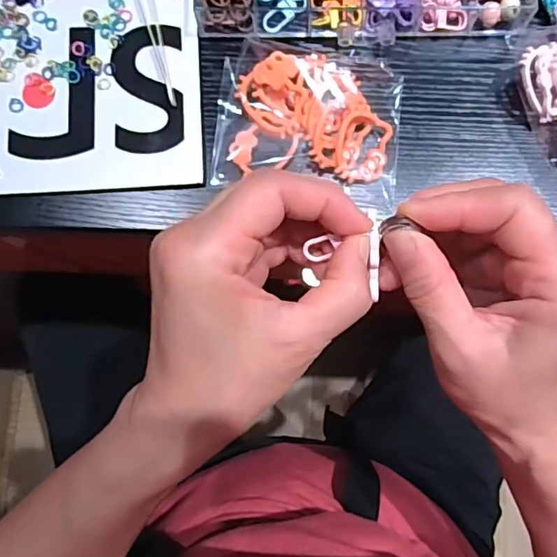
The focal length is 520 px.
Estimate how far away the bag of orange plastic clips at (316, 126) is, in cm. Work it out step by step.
Opposite edges: (217, 109), (397, 140)
Actual size ~ 10.9 cm
Size in the image = sqrt((397 - 217)**2 + (140 - 109)**2) = 183 px
Distance = focal length * actual size / size in the image = 520 * 10.9 / 183 = 31.0 cm
